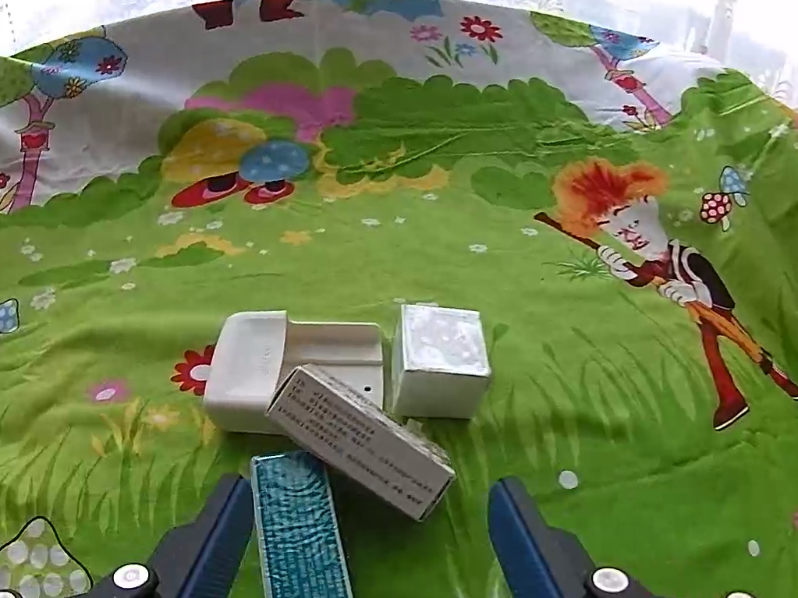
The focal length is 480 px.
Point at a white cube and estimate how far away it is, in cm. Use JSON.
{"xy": [438, 372], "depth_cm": 20.3}
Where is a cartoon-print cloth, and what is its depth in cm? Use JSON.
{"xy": [35, 253], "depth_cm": 29.7}
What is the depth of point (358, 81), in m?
0.379
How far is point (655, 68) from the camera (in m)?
0.380
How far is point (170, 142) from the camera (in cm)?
34.9
